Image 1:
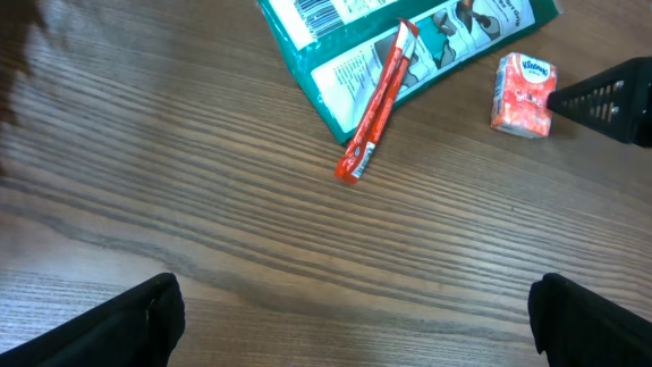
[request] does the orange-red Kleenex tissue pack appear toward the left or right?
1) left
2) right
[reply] 2
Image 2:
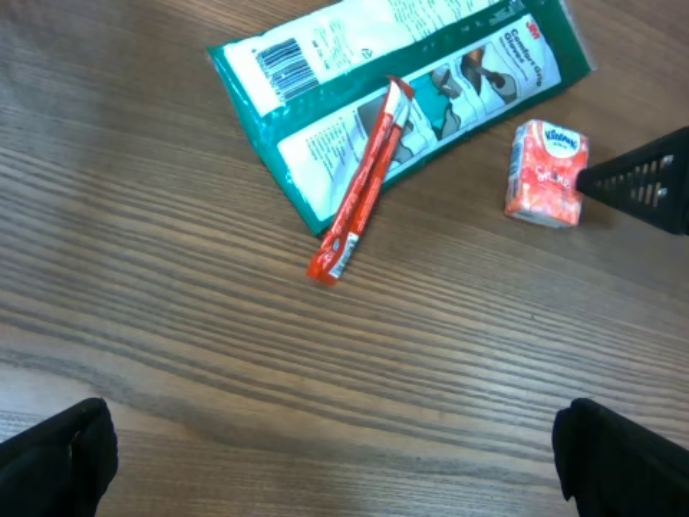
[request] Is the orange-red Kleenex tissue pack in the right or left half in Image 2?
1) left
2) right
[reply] 2
